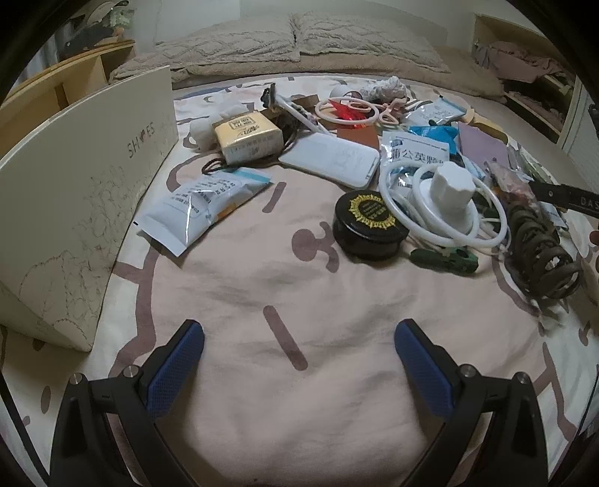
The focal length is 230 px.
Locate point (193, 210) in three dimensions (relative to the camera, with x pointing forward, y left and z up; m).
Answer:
(0.145, 0.073, 0.029)

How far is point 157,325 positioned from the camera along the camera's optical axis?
0.107 metres

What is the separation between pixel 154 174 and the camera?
0.623 feet

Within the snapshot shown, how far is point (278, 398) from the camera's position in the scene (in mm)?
89

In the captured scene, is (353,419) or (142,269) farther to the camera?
(142,269)

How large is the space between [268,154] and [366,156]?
0.285 feet

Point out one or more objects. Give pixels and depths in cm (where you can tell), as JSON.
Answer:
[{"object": "black round tin", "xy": [369, 221], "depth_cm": 12.9}, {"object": "brown spiral hair clip", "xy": [539, 255]}, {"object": "white power bank", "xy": [331, 159], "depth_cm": 18.3}, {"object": "yellow box", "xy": [247, 137], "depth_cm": 17.5}, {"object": "white shoebox", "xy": [71, 195]}, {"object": "white medicine sachet", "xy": [198, 204], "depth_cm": 14.8}]

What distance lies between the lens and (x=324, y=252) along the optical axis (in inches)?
5.39

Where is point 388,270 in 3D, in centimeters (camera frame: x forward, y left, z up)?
(13.0, -5.3, -1.0)

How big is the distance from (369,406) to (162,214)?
17.4 cm

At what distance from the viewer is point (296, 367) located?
0.324 ft

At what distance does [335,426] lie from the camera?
8.1 centimetres

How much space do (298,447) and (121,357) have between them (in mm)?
107

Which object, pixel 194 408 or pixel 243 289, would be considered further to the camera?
pixel 243 289

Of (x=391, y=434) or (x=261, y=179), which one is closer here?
(x=391, y=434)

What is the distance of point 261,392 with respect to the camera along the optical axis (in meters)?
0.091

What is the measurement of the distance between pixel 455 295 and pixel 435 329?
3.0 centimetres

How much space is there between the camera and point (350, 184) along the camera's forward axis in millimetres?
169
